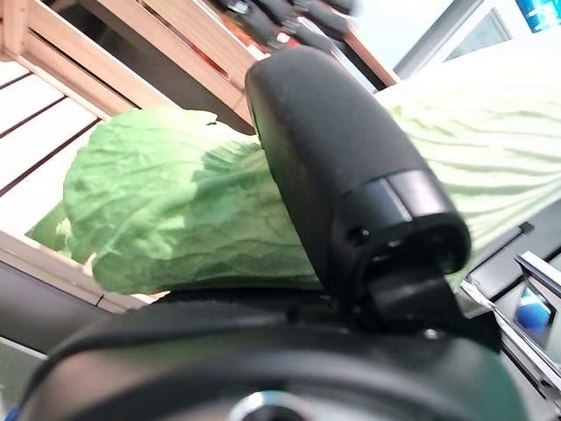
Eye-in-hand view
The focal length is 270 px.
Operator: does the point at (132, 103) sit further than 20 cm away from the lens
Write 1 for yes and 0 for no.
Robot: 1
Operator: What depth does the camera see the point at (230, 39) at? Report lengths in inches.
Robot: approximately 11.2 in
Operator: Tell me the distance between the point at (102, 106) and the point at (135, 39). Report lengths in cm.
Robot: approximately 8.8 cm
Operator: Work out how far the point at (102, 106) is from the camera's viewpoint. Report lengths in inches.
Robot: approximately 12.8 in
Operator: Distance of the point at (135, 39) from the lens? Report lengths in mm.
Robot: approximately 301 mm
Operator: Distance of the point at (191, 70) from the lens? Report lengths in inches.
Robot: approximately 12.2 in
